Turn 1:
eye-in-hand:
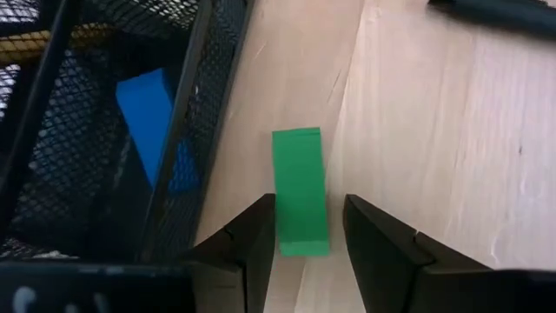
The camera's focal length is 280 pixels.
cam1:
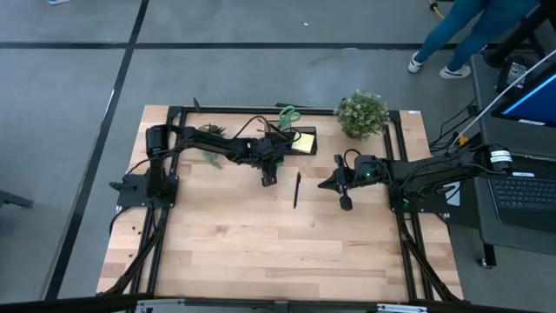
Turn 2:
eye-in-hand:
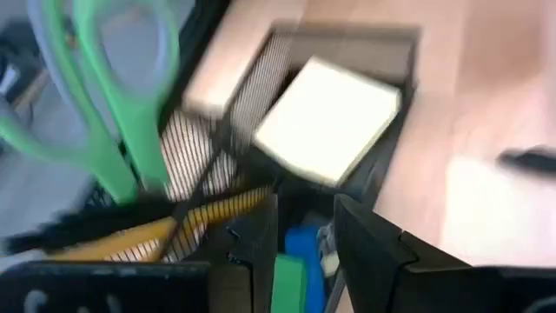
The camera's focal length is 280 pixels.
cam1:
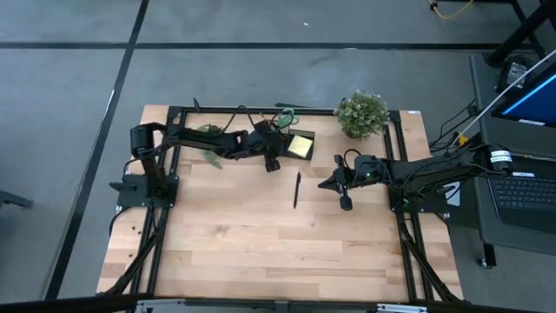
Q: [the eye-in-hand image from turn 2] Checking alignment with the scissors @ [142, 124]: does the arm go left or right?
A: Hmm, left.
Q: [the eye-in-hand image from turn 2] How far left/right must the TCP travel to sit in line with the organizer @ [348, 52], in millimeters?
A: About 43 mm to the right, I think.
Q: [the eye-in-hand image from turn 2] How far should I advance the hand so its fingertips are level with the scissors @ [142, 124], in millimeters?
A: The scissors @ [142, 124] is 26 mm ahead.
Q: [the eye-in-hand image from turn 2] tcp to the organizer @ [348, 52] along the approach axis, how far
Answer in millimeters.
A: 138 mm along the approach axis.
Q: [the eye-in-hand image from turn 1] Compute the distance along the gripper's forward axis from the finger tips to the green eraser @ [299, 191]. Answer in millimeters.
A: 5 mm more.
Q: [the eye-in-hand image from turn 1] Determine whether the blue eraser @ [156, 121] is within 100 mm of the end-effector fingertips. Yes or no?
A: yes
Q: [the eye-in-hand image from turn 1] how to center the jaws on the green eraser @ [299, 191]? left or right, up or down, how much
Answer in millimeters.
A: 3 mm to the left and 5 mm up, roughly.
